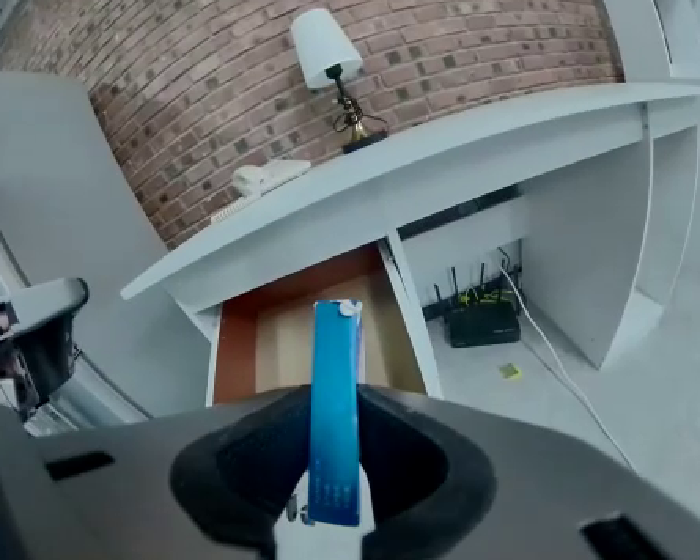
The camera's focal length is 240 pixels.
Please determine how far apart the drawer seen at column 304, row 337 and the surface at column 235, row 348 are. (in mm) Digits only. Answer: 117
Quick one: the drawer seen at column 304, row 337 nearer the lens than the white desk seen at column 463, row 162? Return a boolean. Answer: false
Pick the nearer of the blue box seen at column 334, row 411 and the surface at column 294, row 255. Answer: blue box seen at column 334, row 411
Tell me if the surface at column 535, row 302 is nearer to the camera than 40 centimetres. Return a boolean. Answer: false
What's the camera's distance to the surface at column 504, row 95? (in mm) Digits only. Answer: 609
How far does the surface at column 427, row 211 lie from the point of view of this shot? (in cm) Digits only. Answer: 26.2
